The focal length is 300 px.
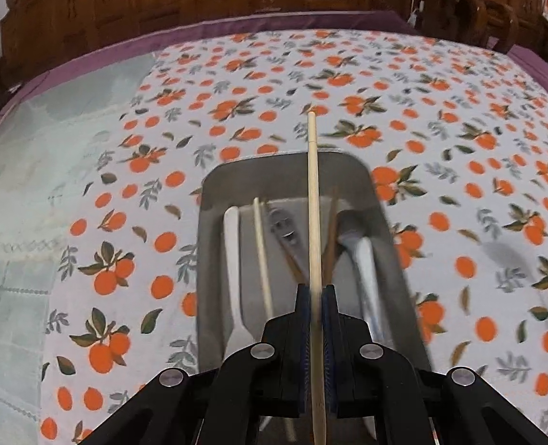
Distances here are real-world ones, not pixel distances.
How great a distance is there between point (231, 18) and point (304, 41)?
68.0 centimetres

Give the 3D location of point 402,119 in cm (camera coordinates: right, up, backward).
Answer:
(15.6, 12.8, -32.3)

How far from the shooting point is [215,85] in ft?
1.304

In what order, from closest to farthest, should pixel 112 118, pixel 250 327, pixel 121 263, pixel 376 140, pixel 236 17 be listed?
pixel 250 327
pixel 121 263
pixel 376 140
pixel 112 118
pixel 236 17

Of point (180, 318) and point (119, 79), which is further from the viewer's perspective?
point (119, 79)

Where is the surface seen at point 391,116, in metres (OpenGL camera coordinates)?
(0.142, 0.132, -0.327)

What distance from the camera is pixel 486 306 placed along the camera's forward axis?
0.608ft

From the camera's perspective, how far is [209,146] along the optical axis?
314 millimetres

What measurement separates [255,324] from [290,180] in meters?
0.115

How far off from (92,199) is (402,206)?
0.326 meters

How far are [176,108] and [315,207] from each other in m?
0.309

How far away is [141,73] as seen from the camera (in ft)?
1.530

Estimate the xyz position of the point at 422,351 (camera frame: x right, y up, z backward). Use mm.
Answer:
(81, -74, -139)

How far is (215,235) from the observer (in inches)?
8.74

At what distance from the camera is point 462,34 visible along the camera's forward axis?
0.578 meters

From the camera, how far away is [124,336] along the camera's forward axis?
0.201 metres

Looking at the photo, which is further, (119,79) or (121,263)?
(119,79)

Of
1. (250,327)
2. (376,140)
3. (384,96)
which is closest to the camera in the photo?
(250,327)

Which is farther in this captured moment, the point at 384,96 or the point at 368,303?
the point at 384,96

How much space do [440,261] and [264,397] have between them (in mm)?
203

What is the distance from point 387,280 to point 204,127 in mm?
267

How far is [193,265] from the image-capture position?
233 millimetres

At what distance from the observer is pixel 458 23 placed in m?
0.586
